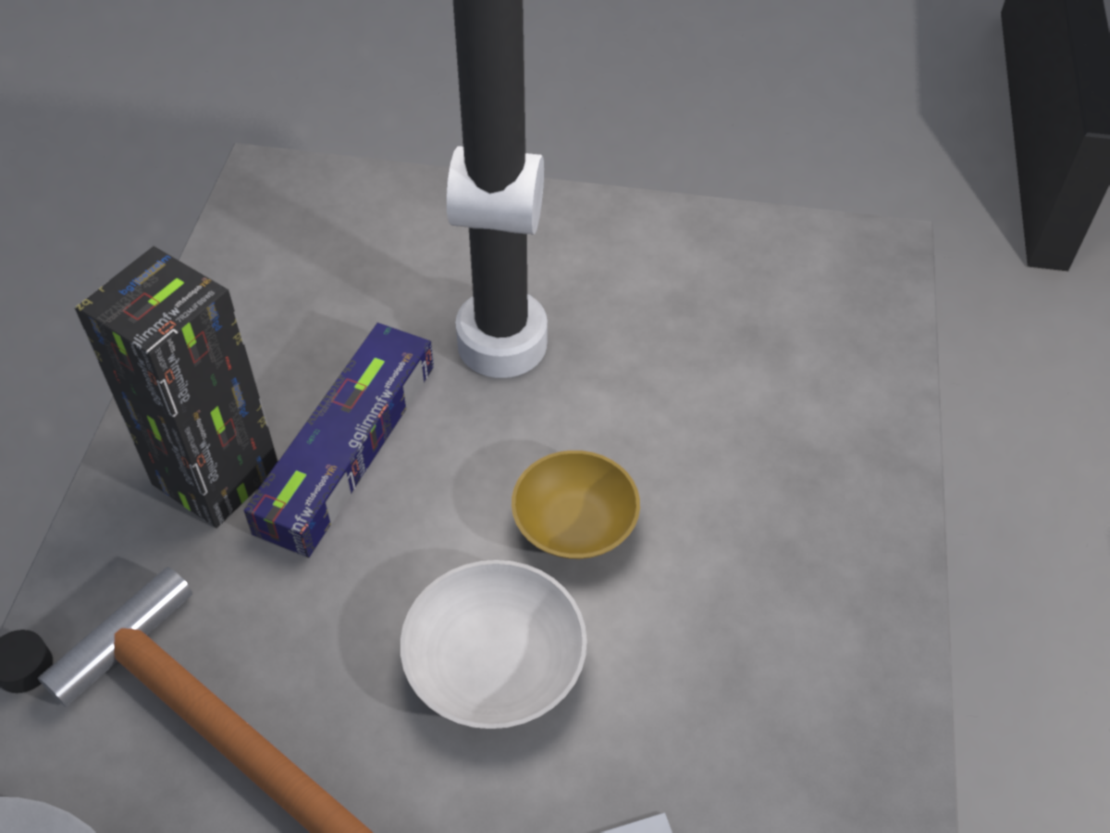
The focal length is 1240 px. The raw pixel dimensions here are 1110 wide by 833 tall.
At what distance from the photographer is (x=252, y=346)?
1033 mm

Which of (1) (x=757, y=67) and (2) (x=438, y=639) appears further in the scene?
(1) (x=757, y=67)

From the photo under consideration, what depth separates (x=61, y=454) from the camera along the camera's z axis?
1.873 metres

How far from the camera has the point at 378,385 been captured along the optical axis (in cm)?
96.3

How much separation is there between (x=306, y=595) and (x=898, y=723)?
1.378ft

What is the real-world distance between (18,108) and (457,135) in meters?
0.843

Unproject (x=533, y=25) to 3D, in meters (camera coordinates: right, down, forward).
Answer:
(-0.045, -0.802, 2.545)

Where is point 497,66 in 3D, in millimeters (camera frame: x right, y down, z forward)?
(-37, -222, 785)

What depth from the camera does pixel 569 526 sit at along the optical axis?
0.922 m

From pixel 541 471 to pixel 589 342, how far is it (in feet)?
0.499

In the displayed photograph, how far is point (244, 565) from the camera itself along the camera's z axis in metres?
0.904

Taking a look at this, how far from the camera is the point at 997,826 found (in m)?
1.539

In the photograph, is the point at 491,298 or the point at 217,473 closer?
the point at 217,473

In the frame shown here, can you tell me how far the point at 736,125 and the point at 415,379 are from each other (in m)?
1.533

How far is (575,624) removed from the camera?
2.794 ft

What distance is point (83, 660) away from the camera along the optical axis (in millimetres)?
829

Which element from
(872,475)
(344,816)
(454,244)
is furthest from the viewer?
(454,244)
